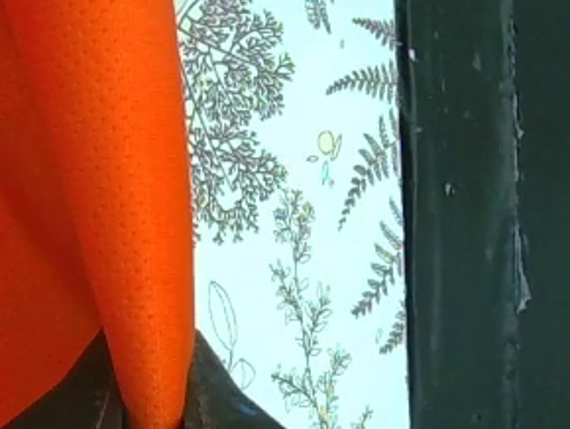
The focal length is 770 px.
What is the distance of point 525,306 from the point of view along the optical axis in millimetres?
334

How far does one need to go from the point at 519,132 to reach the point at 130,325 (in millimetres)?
263

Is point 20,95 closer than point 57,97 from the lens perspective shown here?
No

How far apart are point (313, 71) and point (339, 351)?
0.291 ft

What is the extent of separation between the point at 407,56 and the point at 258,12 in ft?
0.255

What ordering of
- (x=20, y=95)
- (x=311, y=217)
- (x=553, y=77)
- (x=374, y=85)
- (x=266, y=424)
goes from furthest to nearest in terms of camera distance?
(x=553, y=77) → (x=374, y=85) → (x=311, y=217) → (x=20, y=95) → (x=266, y=424)

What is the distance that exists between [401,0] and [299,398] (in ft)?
0.474

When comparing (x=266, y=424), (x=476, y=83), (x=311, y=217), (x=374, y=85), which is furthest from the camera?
(x=476, y=83)

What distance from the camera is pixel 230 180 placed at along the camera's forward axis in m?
0.221

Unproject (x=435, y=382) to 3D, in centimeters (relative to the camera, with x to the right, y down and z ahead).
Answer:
(5.4, 6.1, 28.9)

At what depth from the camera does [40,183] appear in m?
0.142

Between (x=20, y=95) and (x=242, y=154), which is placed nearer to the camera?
(x=20, y=95)

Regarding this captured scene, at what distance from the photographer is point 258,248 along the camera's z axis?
0.228 m

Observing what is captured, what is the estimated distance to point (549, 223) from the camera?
35.0 cm

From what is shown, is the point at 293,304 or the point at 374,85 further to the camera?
the point at 374,85

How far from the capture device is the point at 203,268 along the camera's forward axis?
21.3cm

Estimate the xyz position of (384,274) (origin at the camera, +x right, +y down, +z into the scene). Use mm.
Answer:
(33, 21, 270)

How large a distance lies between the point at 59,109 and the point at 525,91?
27.0 centimetres

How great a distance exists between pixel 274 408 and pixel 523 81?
0.606ft

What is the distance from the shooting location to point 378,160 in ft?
0.882

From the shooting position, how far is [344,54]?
0.846 ft

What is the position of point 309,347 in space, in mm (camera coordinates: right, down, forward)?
(7, 41, 242)

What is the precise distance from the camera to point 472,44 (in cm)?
31.4
